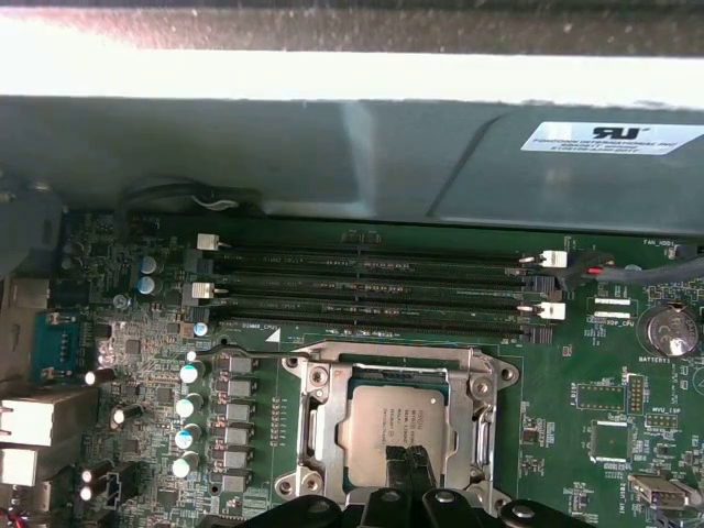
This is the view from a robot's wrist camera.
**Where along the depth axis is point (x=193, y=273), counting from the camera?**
Approximately 7.8 in

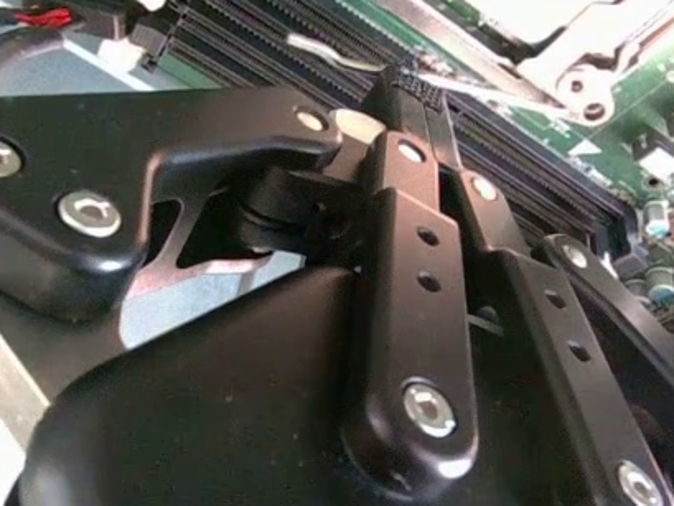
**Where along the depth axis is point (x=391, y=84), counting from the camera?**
Approximately 5.3 in

